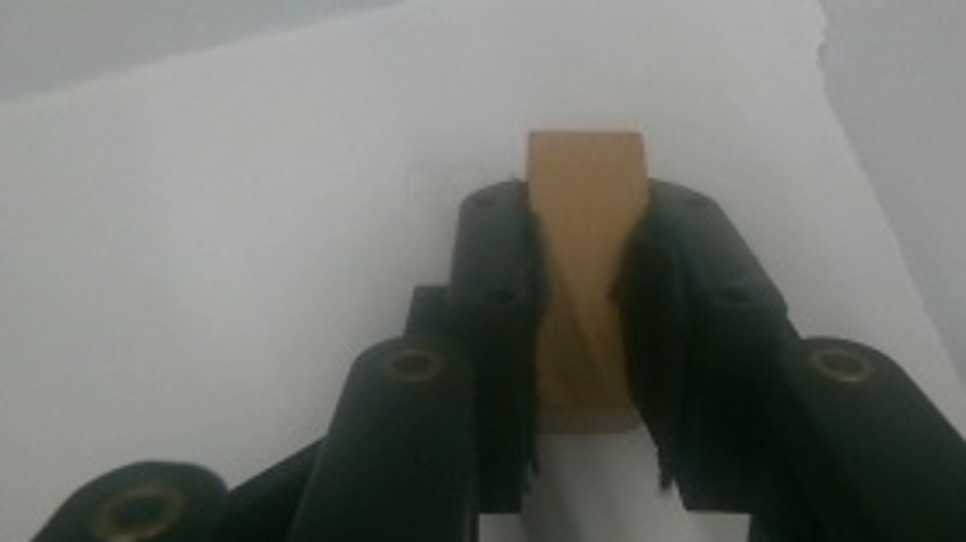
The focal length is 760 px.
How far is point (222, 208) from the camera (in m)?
0.116
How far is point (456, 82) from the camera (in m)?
0.127
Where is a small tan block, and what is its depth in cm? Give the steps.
Position in the image: (586, 243)
Edge pixels: (588, 134), (588, 431)
Size in pixels = 431 - 134 = 297 px
Real size ≈ 3.7 cm
Depth = focal length × real size / size in pixels = 760 × 3.7 / 297 = 9.5 cm
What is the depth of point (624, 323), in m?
0.091
